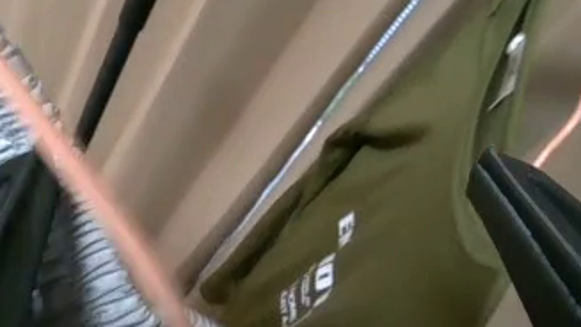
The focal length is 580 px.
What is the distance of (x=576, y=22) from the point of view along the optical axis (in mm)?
527

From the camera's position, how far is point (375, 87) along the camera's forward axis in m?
0.631

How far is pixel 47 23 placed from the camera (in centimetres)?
94.8

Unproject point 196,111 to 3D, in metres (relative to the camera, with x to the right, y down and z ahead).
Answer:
(-0.123, -0.067, 0.741)

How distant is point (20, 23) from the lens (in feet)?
3.099

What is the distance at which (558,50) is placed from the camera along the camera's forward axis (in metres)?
0.543

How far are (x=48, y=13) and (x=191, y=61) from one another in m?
0.374

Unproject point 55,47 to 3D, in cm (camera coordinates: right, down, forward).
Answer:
(-41.1, -20.4, 98.0)

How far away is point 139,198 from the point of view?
3.048ft

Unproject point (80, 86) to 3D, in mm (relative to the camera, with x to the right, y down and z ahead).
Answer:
(-368, -136, 985)

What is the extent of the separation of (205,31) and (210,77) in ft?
0.179

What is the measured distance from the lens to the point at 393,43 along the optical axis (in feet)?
1.982

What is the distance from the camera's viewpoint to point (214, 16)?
2.191ft

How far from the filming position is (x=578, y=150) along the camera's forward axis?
0.556 metres
